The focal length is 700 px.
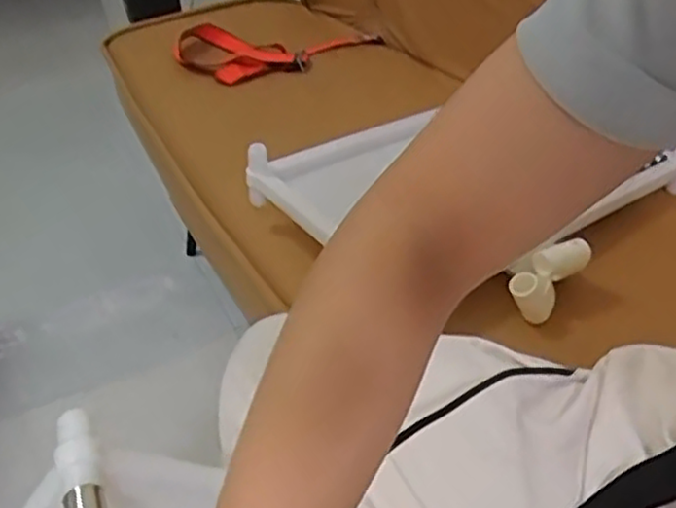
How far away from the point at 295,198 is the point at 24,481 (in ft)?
2.099

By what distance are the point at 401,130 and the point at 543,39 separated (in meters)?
0.662

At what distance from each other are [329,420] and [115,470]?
0.695ft

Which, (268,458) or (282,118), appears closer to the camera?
(268,458)

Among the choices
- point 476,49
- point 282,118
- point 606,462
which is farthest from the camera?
point 476,49

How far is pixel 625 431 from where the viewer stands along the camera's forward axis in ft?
1.413

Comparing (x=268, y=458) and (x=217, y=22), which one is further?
(x=217, y=22)

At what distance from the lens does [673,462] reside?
391 mm

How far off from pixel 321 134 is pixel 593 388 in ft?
3.235

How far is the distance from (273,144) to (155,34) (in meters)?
0.444

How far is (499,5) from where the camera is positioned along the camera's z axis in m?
1.472

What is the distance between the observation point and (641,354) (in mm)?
477

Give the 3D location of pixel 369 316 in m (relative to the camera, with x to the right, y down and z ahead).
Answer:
(0.012, 0.024, 0.274)

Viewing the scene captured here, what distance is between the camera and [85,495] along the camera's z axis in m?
0.378

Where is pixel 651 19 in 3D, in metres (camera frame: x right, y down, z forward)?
(0.106, -0.079, 0.237)

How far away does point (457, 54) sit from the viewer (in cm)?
147.0

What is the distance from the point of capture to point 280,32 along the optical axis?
1.692 metres

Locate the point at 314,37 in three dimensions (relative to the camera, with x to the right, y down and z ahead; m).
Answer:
(-0.059, -0.544, 1.766)

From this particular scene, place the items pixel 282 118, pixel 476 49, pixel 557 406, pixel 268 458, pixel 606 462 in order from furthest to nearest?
pixel 476 49 → pixel 282 118 → pixel 557 406 → pixel 606 462 → pixel 268 458

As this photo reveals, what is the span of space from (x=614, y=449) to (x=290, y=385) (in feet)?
0.811

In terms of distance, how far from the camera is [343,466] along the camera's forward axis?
0.864 ft

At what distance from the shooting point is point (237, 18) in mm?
1587

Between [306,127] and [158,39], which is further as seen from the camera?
[158,39]
